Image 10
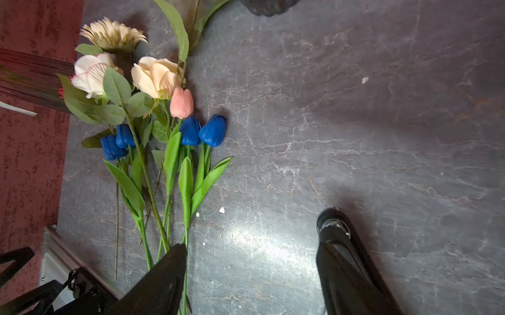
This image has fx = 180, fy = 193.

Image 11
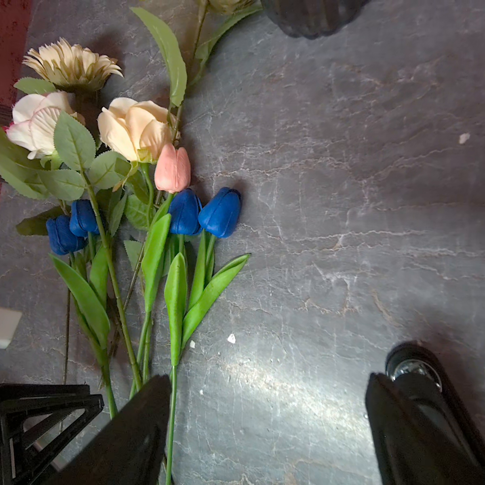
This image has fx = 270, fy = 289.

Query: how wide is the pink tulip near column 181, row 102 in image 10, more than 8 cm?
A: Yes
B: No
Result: B
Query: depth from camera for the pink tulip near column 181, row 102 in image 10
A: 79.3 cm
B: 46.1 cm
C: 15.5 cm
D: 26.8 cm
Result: D
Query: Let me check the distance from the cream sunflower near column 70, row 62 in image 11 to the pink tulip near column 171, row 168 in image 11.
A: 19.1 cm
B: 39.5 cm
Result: A
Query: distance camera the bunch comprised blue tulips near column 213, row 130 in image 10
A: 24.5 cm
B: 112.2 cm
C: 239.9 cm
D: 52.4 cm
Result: A
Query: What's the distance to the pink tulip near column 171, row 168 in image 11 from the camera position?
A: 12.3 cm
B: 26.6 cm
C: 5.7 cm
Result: B
